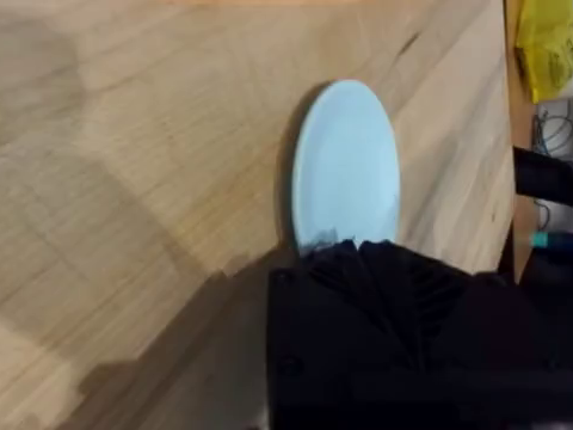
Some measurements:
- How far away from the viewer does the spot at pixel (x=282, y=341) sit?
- Roughly 13.4 centimeters.
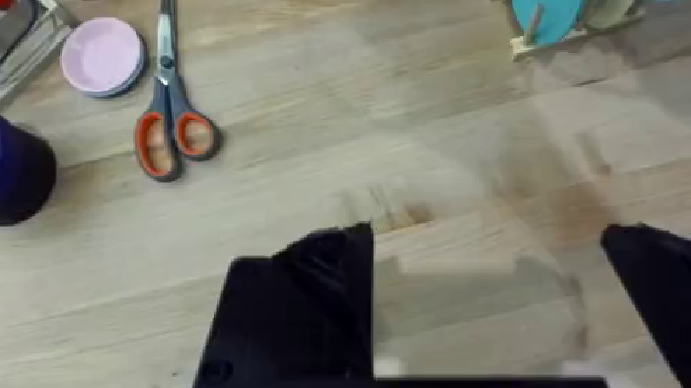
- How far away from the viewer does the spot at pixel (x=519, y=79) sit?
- Roughly 47.2 centimeters.
